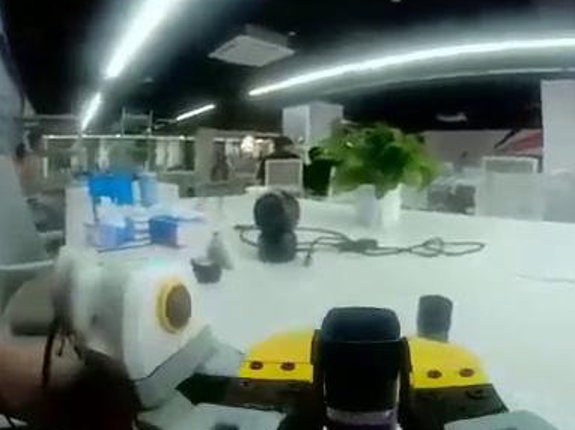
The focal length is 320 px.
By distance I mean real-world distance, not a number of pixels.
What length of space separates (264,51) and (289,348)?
155.64 inches

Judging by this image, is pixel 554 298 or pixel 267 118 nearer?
pixel 554 298

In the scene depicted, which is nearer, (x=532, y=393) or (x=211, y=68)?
(x=532, y=393)

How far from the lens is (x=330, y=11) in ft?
8.96

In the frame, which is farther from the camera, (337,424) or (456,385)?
(337,424)

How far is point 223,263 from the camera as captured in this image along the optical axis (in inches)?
23.31

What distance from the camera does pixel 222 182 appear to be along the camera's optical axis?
5.08 metres

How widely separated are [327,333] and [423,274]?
46.3cm

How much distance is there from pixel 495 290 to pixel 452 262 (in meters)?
0.15

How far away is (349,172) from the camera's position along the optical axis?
871mm

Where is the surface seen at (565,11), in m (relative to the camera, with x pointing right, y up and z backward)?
(2.526, 1.968, -1.680)

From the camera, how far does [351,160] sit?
0.86 meters

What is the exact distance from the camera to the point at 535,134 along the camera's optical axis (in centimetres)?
347.4

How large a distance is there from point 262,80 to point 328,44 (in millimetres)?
1539

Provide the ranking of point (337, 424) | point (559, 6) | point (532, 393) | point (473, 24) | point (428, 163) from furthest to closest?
point (473, 24) > point (559, 6) > point (428, 163) > point (532, 393) > point (337, 424)

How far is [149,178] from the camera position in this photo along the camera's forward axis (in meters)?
1.32

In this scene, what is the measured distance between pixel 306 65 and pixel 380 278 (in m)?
4.30

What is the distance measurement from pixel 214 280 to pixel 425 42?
3783mm

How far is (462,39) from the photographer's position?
9.350 feet

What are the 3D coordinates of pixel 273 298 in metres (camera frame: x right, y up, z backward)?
(-0.025, -0.121, -0.457)

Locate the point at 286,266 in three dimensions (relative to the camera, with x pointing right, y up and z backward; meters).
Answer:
(-0.004, -0.097, -0.594)

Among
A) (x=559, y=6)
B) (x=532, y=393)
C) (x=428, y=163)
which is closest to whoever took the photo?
(x=532, y=393)

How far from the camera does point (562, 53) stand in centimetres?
244.1
